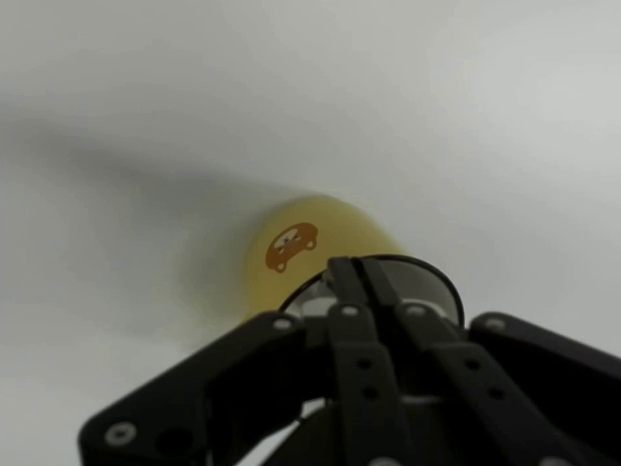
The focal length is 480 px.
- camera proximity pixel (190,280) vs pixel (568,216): pixel (190,280)
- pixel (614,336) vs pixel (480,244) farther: pixel (614,336)
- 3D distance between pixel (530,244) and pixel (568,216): 2.9 cm
